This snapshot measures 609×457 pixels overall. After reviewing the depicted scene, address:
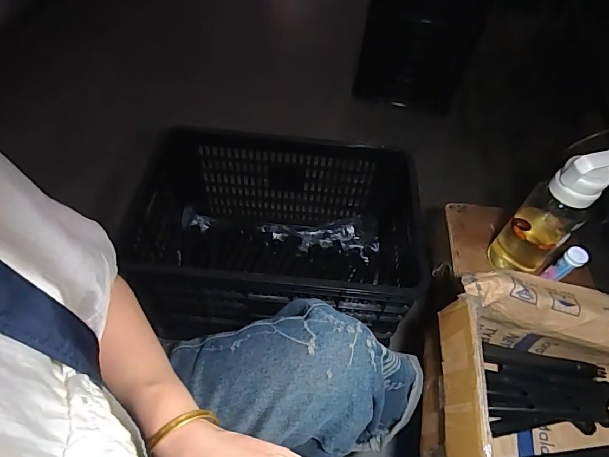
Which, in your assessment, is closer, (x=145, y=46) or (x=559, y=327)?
(x=559, y=327)

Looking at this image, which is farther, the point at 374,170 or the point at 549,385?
the point at 374,170

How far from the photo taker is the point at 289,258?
1014 millimetres

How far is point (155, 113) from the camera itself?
5.954ft

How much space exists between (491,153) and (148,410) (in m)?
1.496

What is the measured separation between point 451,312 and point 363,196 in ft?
1.455

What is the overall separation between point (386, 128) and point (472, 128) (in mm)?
304

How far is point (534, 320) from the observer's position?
625 mm

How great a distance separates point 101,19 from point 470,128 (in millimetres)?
1499

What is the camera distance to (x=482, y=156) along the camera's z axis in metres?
1.508

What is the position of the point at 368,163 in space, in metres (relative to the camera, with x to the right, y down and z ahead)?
(0.141, -0.142, 0.900)

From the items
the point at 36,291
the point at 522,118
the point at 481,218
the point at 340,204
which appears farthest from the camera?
the point at 522,118

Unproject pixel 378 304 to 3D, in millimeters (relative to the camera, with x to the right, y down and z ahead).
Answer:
(134, 136, 735)

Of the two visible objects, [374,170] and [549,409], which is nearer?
[549,409]

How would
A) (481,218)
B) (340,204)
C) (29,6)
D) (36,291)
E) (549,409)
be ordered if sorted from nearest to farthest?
1. (36,291)
2. (549,409)
3. (481,218)
4. (340,204)
5. (29,6)

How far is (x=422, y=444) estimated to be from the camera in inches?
24.02

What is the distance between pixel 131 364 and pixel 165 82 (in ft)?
5.426

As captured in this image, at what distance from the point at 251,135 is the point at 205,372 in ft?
1.817

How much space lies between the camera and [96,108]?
180.4cm

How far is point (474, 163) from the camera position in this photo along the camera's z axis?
1526 mm

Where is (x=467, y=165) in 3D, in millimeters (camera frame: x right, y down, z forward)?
(612, -235, 1538)

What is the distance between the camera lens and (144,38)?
167.2cm

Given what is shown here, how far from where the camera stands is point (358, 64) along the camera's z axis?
56.56 inches
